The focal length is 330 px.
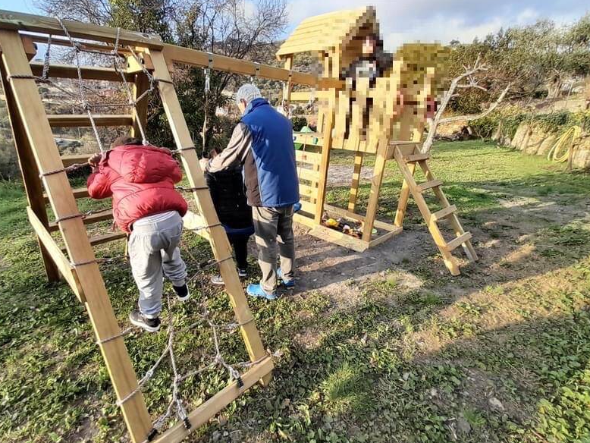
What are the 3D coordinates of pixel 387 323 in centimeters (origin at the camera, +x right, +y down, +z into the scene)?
(90, 101, 334)

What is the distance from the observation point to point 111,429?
2121mm

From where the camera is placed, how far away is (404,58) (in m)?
3.94

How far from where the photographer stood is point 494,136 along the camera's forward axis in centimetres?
1727

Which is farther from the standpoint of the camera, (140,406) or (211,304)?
(211,304)

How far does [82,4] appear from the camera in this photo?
31.5ft

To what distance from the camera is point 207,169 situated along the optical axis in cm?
339

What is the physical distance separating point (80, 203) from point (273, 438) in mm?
6168

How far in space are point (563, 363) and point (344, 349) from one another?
1.78 meters

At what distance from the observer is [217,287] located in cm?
383

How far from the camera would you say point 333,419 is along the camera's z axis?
230 centimetres

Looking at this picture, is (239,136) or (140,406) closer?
(140,406)

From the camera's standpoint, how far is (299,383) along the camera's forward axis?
2567 millimetres

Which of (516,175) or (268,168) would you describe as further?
(516,175)

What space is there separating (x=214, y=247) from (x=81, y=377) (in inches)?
59.2

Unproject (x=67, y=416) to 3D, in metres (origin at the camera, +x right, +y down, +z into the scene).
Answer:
(-1.61, 1.37, 2.18)

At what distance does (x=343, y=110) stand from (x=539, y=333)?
341 centimetres

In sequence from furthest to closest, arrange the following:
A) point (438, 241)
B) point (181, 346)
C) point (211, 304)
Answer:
point (438, 241), point (211, 304), point (181, 346)

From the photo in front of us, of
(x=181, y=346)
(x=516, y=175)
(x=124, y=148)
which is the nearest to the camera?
(x=124, y=148)

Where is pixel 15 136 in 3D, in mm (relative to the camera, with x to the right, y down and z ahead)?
(-2560, -781, 2853)

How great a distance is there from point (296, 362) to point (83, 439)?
1604 mm

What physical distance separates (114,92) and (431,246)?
9558mm

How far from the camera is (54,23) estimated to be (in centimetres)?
207
